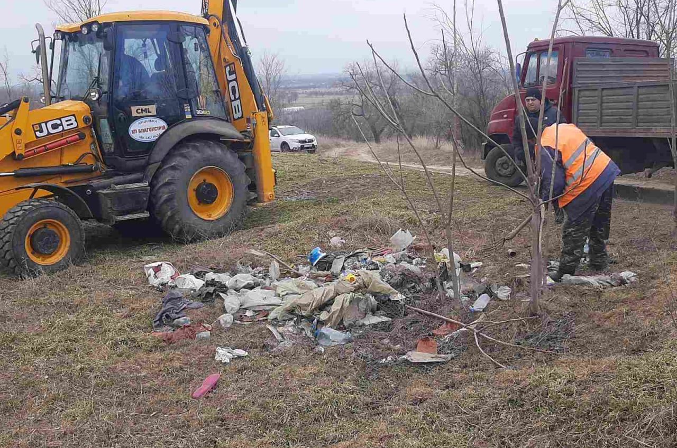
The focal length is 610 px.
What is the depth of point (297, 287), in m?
5.254
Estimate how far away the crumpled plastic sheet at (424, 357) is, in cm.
391.8
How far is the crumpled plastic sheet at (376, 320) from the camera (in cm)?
461.7
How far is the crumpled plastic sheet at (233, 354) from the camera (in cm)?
422.7
